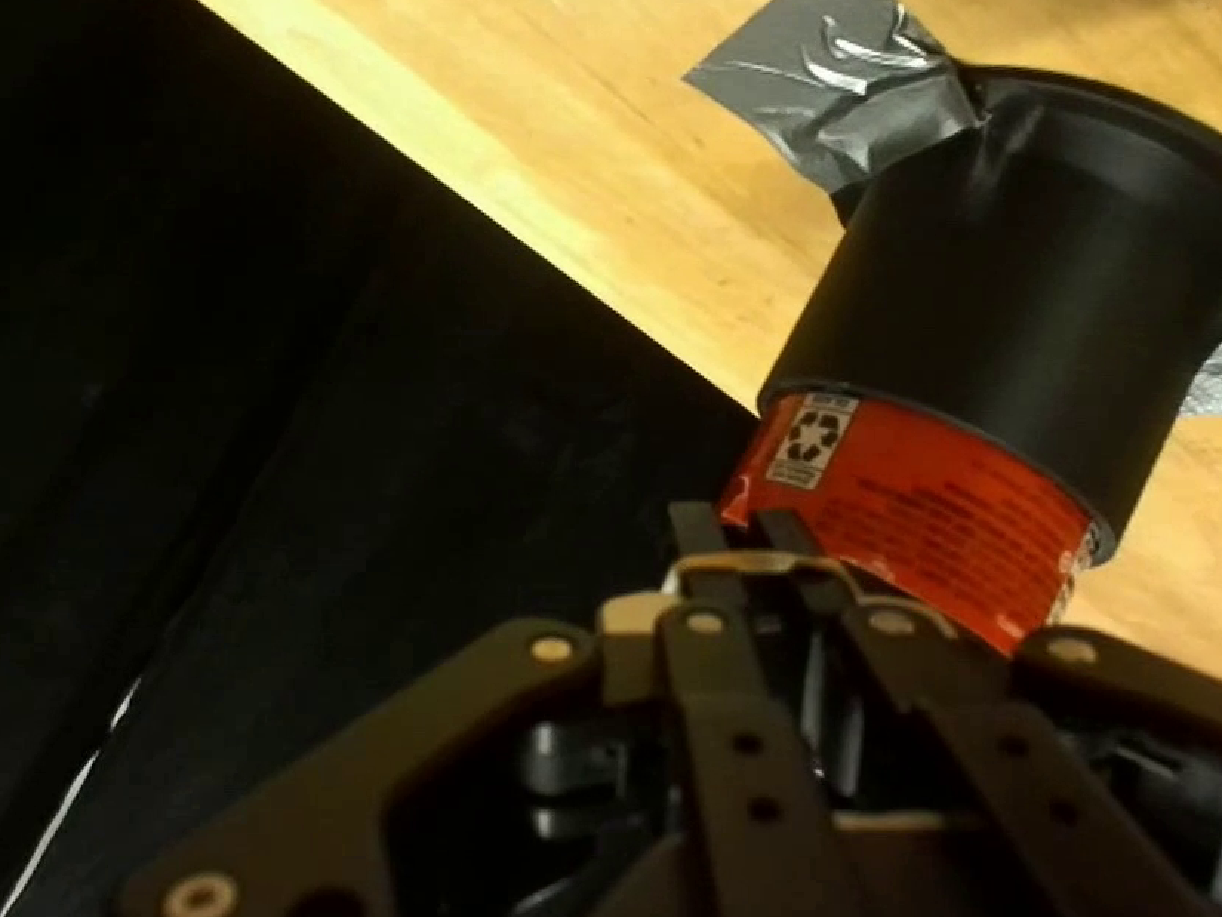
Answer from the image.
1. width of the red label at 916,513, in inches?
About 1.3in
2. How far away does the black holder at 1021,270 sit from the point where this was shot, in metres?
About 0.206m
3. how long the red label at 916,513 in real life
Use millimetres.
About 64mm
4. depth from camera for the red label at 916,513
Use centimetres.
About 19.5cm
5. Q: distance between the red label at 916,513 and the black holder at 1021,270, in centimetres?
About 5.2cm
